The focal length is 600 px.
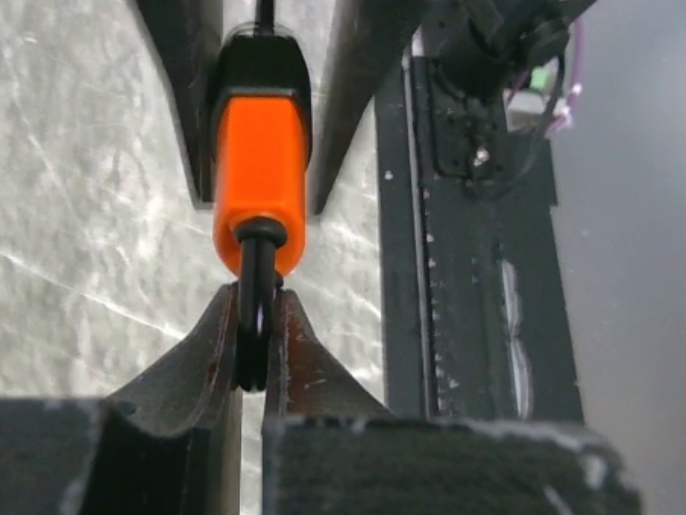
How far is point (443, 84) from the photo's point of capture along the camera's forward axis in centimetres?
51.5

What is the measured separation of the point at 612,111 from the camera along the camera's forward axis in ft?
1.890

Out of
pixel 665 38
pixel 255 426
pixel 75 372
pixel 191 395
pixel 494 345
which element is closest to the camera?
pixel 255 426

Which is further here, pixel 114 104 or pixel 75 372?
pixel 114 104

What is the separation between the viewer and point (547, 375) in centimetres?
46.7

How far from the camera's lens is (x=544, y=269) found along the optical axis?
0.497 meters

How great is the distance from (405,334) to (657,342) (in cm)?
21.7

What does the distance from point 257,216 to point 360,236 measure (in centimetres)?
34.6

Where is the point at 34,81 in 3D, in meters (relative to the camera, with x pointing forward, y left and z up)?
(0.416, 0.230, 0.131)

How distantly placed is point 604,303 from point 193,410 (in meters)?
0.489

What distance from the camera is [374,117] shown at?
19.62 inches

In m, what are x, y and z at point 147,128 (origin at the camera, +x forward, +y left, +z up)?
(0.433, 0.147, 0.097)

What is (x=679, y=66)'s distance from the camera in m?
0.626

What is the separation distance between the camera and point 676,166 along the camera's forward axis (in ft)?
1.896

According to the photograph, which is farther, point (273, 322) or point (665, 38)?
point (665, 38)

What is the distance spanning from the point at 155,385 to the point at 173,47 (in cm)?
7.1

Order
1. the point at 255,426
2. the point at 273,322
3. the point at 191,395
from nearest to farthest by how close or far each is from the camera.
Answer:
the point at 255,426
the point at 191,395
the point at 273,322

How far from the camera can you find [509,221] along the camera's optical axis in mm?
502

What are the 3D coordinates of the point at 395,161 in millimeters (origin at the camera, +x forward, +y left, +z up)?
(495, -42, 79)

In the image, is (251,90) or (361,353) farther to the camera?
(361,353)

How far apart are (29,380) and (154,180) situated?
160 mm

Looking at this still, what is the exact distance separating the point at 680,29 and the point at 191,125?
2.215 feet

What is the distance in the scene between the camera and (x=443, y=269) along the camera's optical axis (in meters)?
0.471
